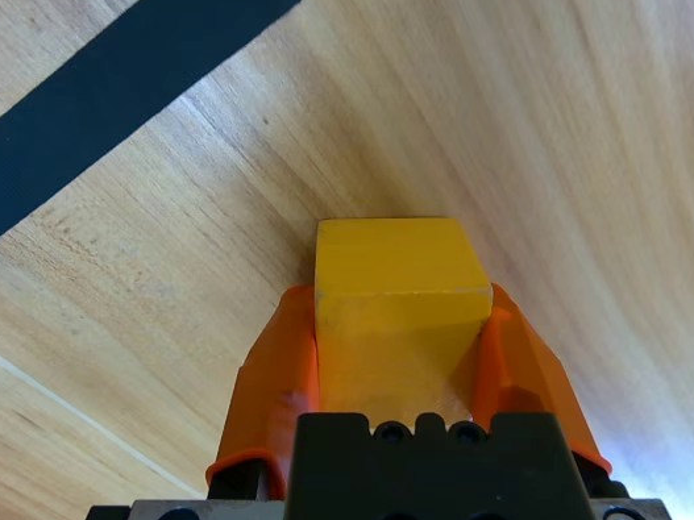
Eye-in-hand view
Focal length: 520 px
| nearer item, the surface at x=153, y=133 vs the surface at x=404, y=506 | The surface at x=404, y=506. |
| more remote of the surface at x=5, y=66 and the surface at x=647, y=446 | The surface at x=647, y=446. |
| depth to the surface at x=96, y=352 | 15.7 centimeters. |
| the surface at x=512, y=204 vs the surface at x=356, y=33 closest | The surface at x=356, y=33. |
